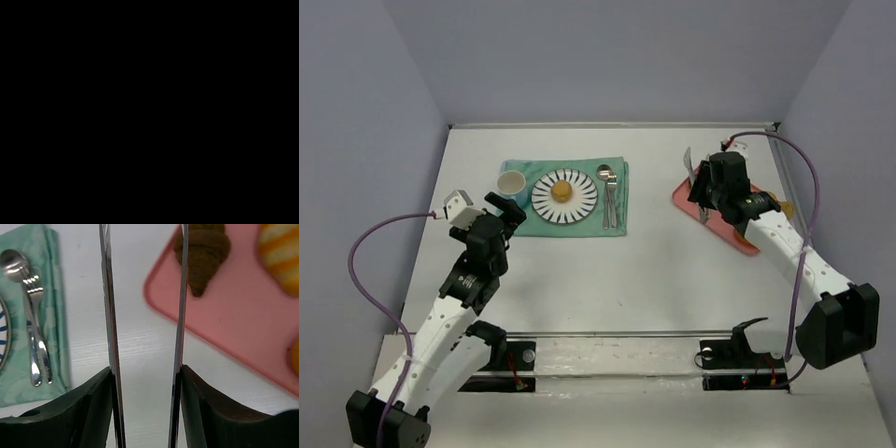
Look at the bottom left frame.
- the pink tray seen at (245,334) L-R distance from jaws: right 4.8 inches
- end effector lateral offset to the spoon seen at (12,260): left 8.6 inches
- distance from fingertips to the dark croissant seen at (204,249): 7.1 inches
- lateral gap to the striped roll seen at (287,249): right 6.1 inches
- the spoon seen at (12,260) depth value: 13.8 inches
